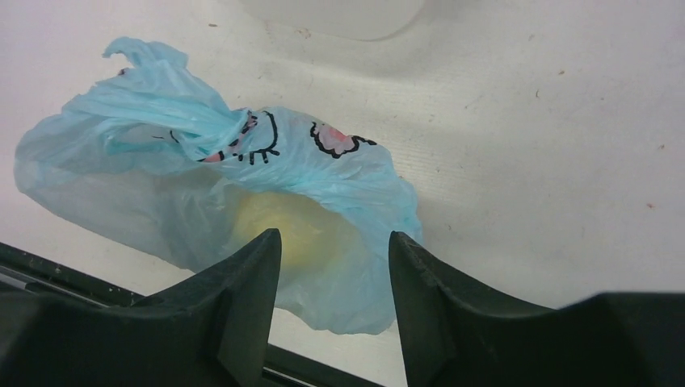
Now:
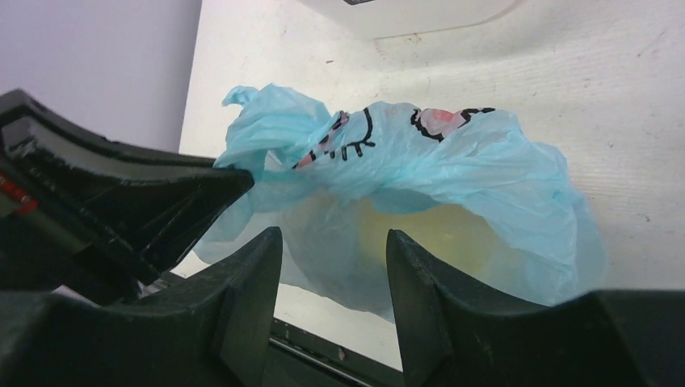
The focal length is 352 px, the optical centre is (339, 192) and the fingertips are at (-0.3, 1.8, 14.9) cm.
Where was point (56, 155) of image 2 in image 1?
out of view
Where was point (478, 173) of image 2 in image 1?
[358, 194]
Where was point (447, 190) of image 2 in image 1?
[333, 202]
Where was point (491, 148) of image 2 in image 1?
[371, 176]
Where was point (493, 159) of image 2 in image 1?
[372, 186]
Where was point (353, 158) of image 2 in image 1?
[259, 163]
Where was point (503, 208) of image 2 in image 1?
[370, 222]
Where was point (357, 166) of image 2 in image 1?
[262, 170]
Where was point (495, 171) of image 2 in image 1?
[370, 194]
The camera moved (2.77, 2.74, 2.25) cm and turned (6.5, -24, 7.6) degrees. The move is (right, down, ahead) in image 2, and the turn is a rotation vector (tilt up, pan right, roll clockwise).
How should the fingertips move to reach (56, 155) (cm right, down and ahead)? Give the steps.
Match in image 1: out of view, so can't triangulate
Depth by eye ≈ 13.6 cm
Right of the camera ≈ -11.1 cm
Down from the camera ≈ -1.5 cm
Offset = (right, down, depth) − fingertips = (-11.1, -1.5, 13.6) − (-0.3, 1.8, 14.9) = (-10.8, -3.3, -1.3) cm
Between the fingers? no
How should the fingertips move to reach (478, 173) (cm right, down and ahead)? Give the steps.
Match in image 1: (358, 194)
Lens distortion: small
Corrected for the turn = (358, 194) rotated by (-6.5, 24, -7.6) degrees = (523, 224)
Shift in y = 224 − 173 = 51 px
Pixels from centre = 224 − 192 = 32 px
Depth = (focal length × move down − pixels from centre × move ahead) / shift = (352 × 2.74 − 32 × 2.25) / 51 = (964.48 − 72) / 51 = 892.48 / 51 = 17.5 cm
Right of the camera = (x − centre x) × depth / focal length = (478 − 339) × 17.5 / 352 = 6.9 cm
Down from the camera = (y − centre y) × depth / focal length = (173 − 192) × 17.5 / 352 = -0.9 cm
Offset = (right, down, depth) − fingertips = (6.9, -0.9, 17.5) − (-0.3, 1.8, 14.9) = (7.2, -2.7, 2.6) cm
Between the fingers? no
